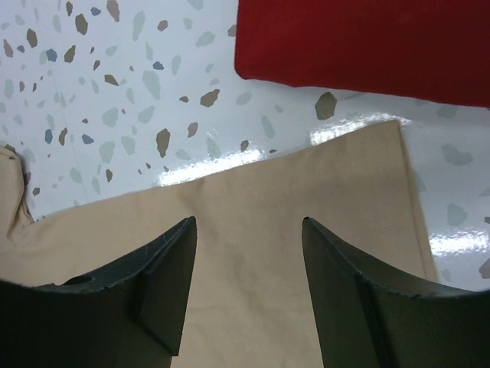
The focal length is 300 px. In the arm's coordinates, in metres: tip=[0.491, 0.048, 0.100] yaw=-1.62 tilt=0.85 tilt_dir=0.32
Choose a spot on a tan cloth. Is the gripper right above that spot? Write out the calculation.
Tan cloth: pixel (249, 318)
Going straight down, the gripper lands at: (292, 202)
Gap right in the picture ~ -0.038 m
Gap up in the picture ~ -0.102 m
Picture right, in the arm's axes = (cos(yaw), sin(yaw)) = (cos(-1.62), sin(-1.62)) = (-0.049, -0.999)
Picture up, in the arm's axes = (-sin(yaw), cos(yaw)) = (0.999, -0.049)
Move = gap right * picture right + gap up * picture up = -0.038 * (-0.049, -0.999) + (-0.102) * (0.999, -0.049) = (-0.100, 0.043) m
Target = tip + move = (0.491, 0.048) + (-0.100, 0.043) = (0.391, 0.091) m
Length of the move = sqrt((-0.100)**2 + 0.043**2) = 0.109 m
Lined up (within 0.02 m)? 0.109 >= 0.02, so no
